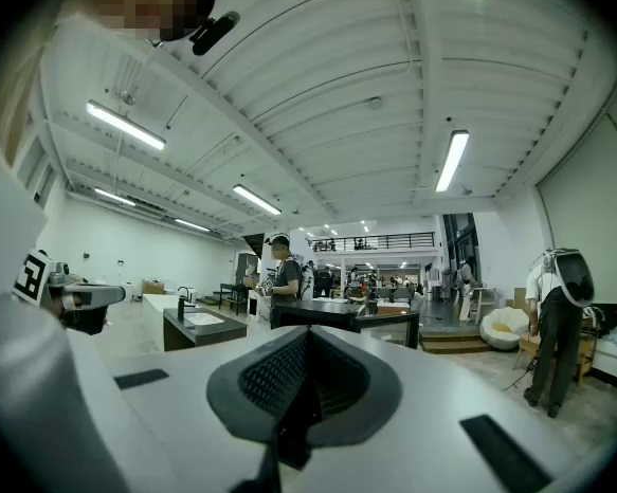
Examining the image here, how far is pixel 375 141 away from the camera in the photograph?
187.1cm

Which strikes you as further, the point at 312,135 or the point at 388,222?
the point at 388,222

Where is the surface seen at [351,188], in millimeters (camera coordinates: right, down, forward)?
(887, -1189, 3106)

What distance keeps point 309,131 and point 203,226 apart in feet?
16.065

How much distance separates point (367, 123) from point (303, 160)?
1.146 meters

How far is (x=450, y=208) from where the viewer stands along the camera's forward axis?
285.9 cm

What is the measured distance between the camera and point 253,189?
3359 millimetres

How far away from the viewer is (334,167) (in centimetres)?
253.4

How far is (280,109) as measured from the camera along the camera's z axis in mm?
1527

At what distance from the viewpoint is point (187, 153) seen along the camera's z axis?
214.7 cm

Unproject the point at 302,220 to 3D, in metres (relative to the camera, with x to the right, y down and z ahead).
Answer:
(-0.192, -0.777, 4.727)

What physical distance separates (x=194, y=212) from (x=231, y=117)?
13.627 ft

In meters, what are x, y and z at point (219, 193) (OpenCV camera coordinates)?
(-2.145, -1.286, 3.479)

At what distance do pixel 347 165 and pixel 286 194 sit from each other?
5.116ft

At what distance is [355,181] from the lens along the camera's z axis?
2847 mm

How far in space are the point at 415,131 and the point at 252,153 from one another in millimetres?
2390

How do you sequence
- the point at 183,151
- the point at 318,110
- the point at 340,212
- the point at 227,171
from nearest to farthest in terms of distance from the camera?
1. the point at 318,110
2. the point at 183,151
3. the point at 227,171
4. the point at 340,212

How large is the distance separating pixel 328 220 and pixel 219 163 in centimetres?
295.1

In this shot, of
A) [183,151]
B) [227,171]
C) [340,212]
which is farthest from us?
[340,212]

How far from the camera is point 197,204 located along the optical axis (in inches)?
161.31

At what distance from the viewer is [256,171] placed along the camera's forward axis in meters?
2.735

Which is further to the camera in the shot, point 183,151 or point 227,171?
point 227,171

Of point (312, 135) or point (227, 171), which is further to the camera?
point (227, 171)
